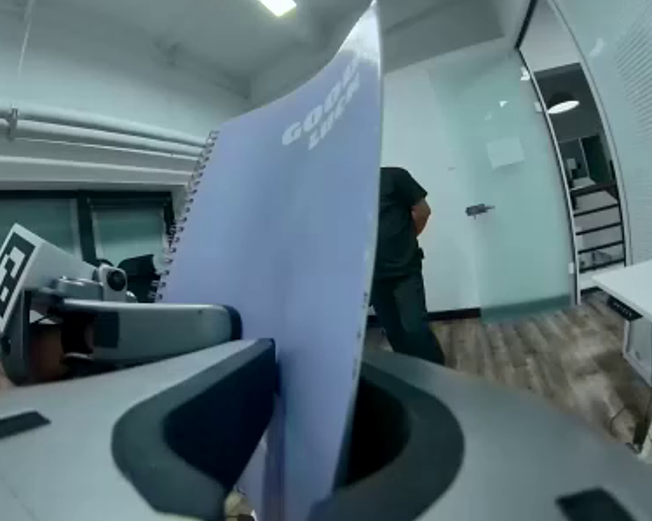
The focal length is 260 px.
Prompt: Is the spot at (302,40) more distant from the camera than 5 m?
Response: No

Prompt: Is the spot at (495,295) more distant from the camera than 1 m?
Response: Yes

Prompt: Is the spot at (415,77) more distant from the camera than 1 m?
Response: Yes

Prompt: Is the spot at (476,100) more distant from the camera than 1 m?
Response: Yes

Prompt: Is the spot at (54,218) more distant from the camera than 0.8 m?
Response: Yes

Prompt: Is the spot at (194,312) more distant from the camera than 0.2 m?
Response: No

